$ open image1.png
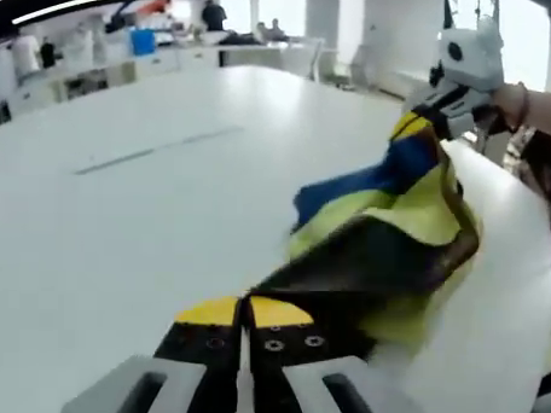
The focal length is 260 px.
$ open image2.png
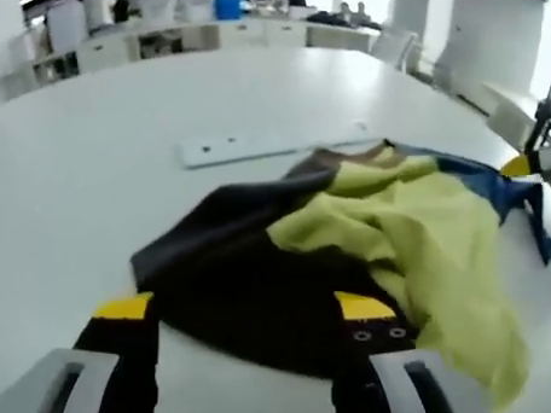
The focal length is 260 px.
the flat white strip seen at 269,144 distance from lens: 29.8 cm.
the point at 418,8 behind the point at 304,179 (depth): 240.6 cm.
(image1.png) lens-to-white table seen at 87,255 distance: 18.2 cm.
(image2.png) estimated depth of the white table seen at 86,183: 22.2 cm.
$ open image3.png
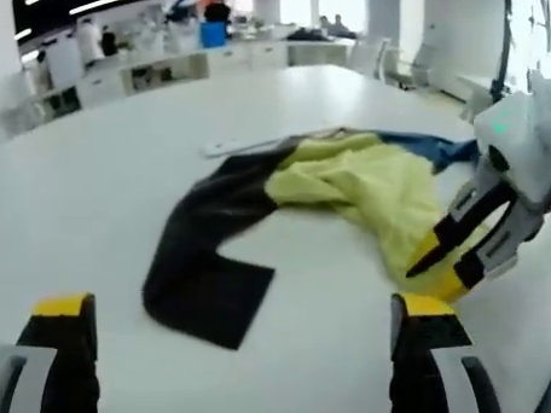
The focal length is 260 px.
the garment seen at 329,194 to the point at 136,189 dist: 26.5 cm.
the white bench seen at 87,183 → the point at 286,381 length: 40.7 cm.
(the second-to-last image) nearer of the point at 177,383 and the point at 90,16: The point at 177,383.
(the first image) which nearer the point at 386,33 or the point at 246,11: The point at 386,33.
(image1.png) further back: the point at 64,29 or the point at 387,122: The point at 64,29.
